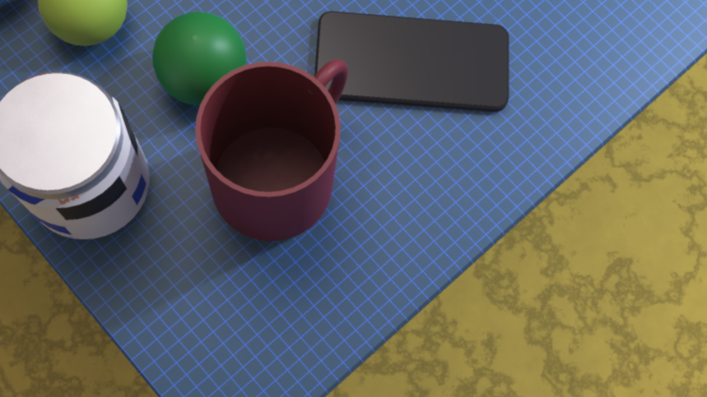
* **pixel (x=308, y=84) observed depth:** 22 in.
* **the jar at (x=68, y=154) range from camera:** 21 in.
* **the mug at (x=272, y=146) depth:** 26 in.
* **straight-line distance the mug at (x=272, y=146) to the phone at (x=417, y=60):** 5 in.
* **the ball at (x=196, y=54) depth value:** 24 in.
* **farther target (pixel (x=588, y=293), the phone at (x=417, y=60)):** Pixel (x=588, y=293).
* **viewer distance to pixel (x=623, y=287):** 53 in.
